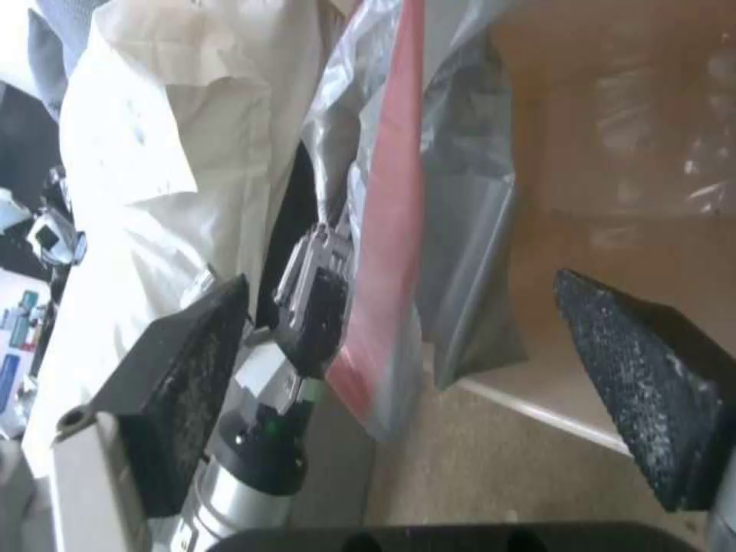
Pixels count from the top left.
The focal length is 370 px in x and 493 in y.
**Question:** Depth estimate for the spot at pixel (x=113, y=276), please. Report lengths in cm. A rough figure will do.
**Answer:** 35

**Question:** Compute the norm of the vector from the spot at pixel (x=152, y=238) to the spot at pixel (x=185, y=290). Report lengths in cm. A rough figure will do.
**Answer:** 5

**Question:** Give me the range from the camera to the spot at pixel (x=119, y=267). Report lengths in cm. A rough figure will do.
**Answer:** 35

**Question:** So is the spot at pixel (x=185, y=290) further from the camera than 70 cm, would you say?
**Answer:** No

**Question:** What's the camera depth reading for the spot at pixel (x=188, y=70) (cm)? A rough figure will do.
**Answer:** 32

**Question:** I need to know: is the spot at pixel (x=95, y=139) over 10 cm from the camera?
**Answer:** Yes

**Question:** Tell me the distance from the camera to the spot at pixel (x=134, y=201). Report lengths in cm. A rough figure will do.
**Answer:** 35

